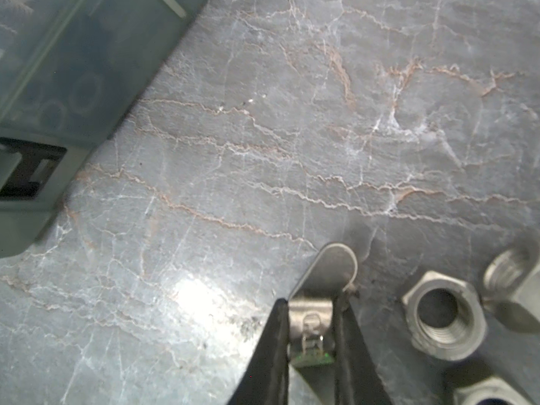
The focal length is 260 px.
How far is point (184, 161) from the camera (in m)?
0.127
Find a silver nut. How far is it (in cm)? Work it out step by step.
Position in the image: (451, 342)
Edges: (407, 324), (480, 306)
Size in pixels = √((480 - 407)² + (324 - 306)²) = 75 px
Physical size ≈ 2.5 cm
Distance = focal length · physical size / size in pixels = 260 · 2.5 / 75 = 8.7 cm
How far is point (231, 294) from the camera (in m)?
0.112
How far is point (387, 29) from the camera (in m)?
0.116
